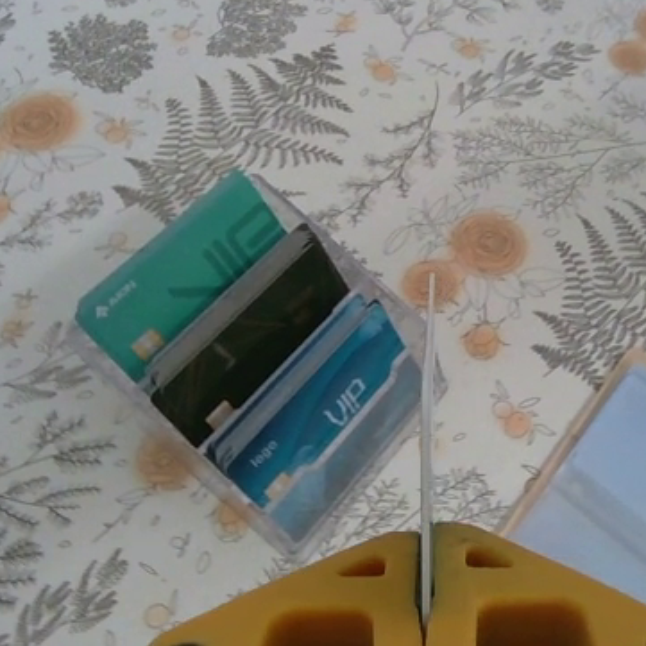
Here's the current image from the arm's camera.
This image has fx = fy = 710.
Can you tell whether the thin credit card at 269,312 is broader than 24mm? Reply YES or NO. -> YES.
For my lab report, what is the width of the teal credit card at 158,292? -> Approx. 33mm.
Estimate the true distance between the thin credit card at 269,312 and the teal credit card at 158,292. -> Approx. 43mm.
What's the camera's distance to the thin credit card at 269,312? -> Approx. 282mm.
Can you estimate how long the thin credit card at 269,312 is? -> Approx. 90mm.
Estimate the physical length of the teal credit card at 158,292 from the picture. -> Approx. 89mm.
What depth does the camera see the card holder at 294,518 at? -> Approx. 283mm.
